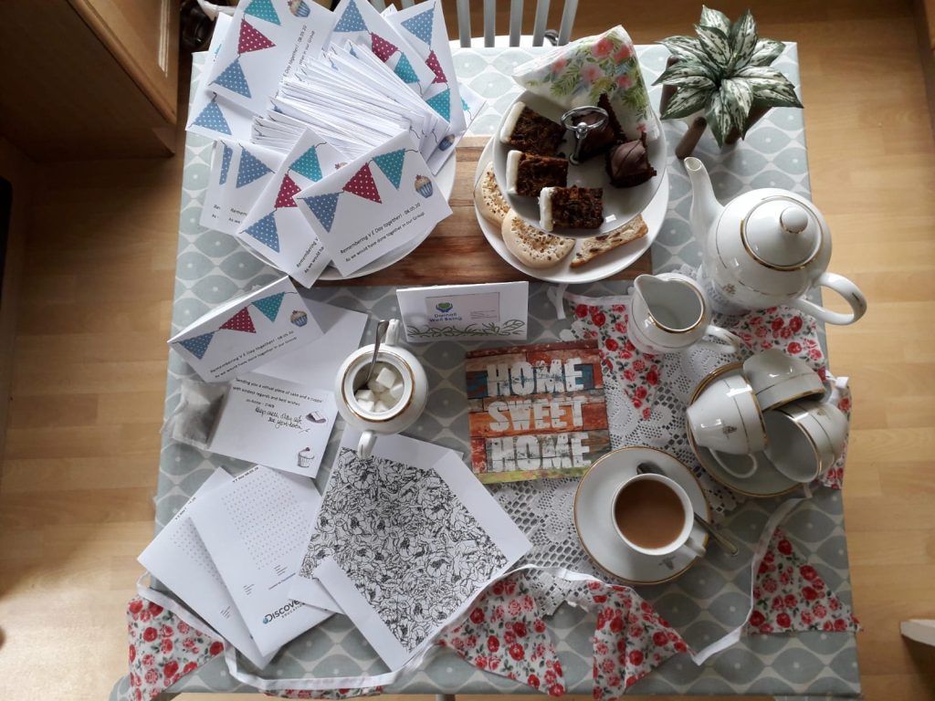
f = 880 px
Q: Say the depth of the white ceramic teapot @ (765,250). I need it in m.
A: 0.856
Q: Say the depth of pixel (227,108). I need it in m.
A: 0.983
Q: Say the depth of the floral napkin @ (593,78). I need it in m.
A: 0.875
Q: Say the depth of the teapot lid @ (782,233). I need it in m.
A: 0.842
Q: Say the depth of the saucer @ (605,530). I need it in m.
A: 0.949
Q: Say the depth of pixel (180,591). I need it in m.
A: 0.969
